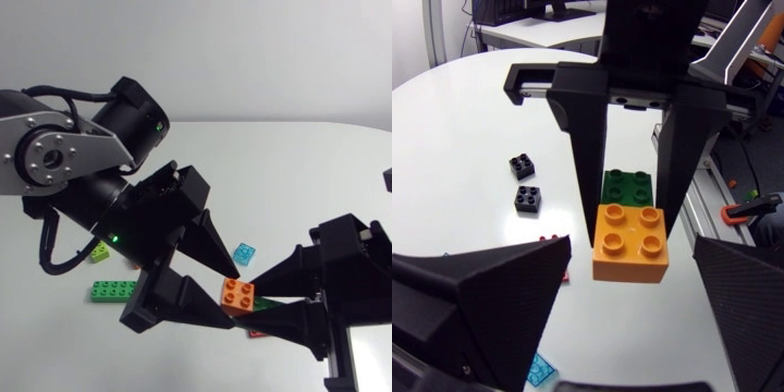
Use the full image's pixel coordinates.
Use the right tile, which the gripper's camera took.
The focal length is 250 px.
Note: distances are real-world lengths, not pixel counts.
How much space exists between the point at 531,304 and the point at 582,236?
246mm

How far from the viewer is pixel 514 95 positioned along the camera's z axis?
5.39 inches

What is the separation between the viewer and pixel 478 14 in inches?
36.98

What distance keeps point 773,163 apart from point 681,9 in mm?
1908

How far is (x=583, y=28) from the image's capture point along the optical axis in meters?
0.945

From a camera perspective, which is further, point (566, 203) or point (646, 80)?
point (566, 203)

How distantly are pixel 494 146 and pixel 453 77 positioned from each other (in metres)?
0.396

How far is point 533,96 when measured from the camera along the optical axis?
14.4 centimetres

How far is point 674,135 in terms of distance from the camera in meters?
0.111

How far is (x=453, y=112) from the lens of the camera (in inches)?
19.48

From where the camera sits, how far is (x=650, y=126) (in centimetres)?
48.3

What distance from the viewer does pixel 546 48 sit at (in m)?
0.774

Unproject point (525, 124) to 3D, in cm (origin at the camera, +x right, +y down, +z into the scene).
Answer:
(-12.8, -13.8, 46.9)

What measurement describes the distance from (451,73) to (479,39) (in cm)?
65.7

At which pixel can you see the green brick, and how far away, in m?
(625, 188), 0.136 m

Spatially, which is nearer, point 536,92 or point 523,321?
point 523,321

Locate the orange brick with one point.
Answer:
(628, 242)

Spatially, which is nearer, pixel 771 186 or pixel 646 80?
pixel 646 80

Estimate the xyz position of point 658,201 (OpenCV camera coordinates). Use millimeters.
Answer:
(39, 4, 134)
